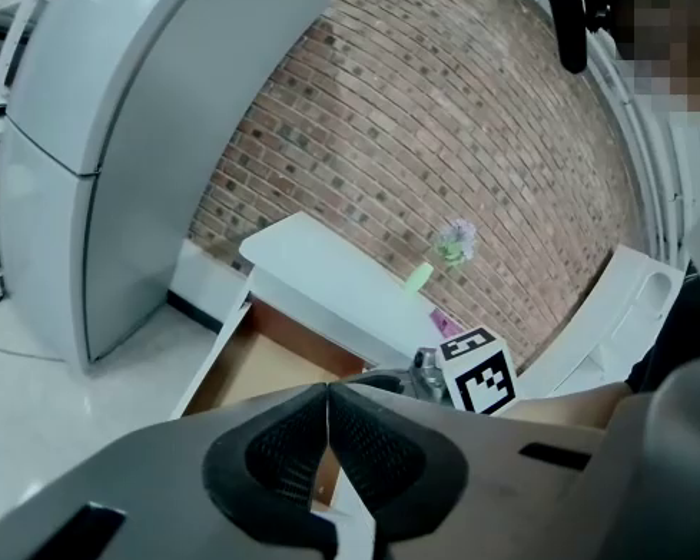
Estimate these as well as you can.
How far back from the lens is pixel (239,227)? Measure in inches.
~33.7 in
How far back from the lens is pixel (335,128)? Measure in inches.
~29.3 in
How far back from the lens is pixel (199,328)? Measure in inches.
~36.5 in
How far back from the lens is pixel (251,378)? Measure in inches.
~16.1 in
